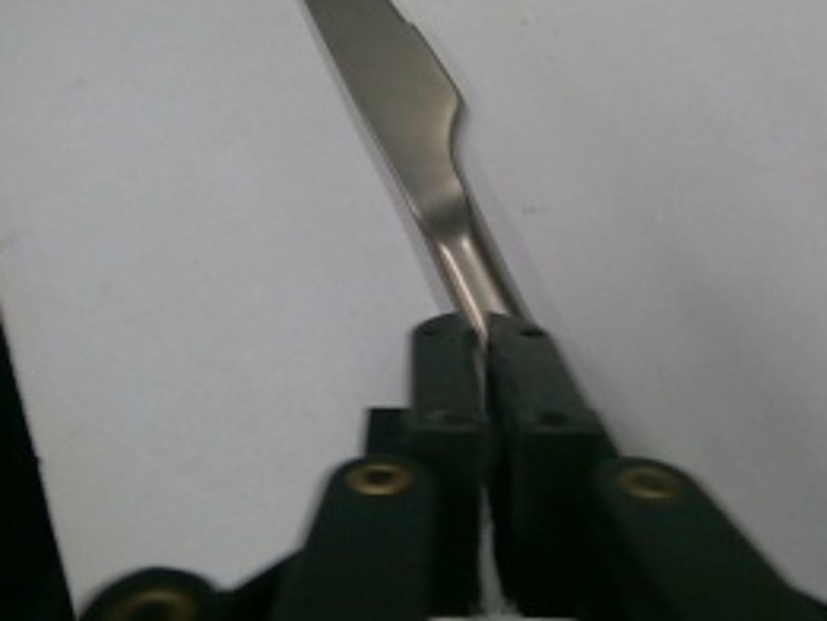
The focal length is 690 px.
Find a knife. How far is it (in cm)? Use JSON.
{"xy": [397, 83], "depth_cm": 15.2}
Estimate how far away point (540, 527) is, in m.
0.074
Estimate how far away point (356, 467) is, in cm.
7.2
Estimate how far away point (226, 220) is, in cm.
14.6
